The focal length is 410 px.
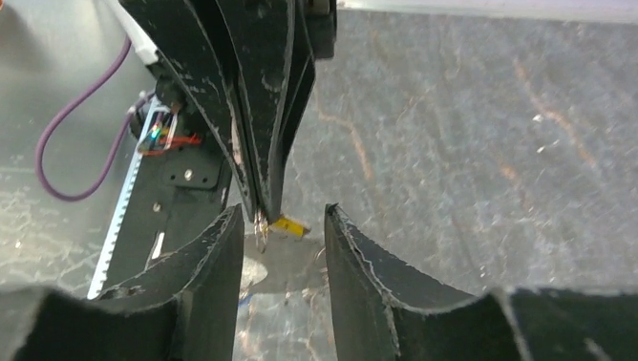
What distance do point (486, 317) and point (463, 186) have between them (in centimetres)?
49.2

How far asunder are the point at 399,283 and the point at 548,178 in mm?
501

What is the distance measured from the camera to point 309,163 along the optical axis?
0.511m

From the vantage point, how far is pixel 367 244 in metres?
0.107

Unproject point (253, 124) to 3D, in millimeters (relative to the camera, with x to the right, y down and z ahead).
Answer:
(-26, -22, 159)

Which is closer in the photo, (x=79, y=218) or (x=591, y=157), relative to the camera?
(x=79, y=218)

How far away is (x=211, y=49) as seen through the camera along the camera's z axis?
0.432ft

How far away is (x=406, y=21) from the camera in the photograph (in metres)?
0.620

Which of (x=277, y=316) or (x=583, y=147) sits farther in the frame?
(x=583, y=147)

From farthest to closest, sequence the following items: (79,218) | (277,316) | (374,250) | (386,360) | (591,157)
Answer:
1. (591,157)
2. (79,218)
3. (277,316)
4. (374,250)
5. (386,360)

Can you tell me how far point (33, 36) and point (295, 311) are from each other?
568 mm

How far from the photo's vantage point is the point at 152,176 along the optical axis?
0.493 metres

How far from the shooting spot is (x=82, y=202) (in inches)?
18.76

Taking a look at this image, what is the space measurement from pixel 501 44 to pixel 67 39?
0.644 metres

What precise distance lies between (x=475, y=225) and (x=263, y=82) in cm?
39.9

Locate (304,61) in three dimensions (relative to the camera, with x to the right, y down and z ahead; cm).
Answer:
(-0.7, -5.2, 17.9)

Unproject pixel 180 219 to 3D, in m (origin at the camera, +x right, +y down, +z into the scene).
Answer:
(-0.162, 0.045, 0.470)

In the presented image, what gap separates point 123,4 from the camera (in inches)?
4.42

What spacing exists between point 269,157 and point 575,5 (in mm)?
690

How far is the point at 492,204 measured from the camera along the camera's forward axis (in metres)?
0.494

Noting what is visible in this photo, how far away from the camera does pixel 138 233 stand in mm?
461

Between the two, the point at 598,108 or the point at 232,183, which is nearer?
the point at 232,183

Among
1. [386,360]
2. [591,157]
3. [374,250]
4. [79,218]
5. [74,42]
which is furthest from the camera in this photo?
[74,42]
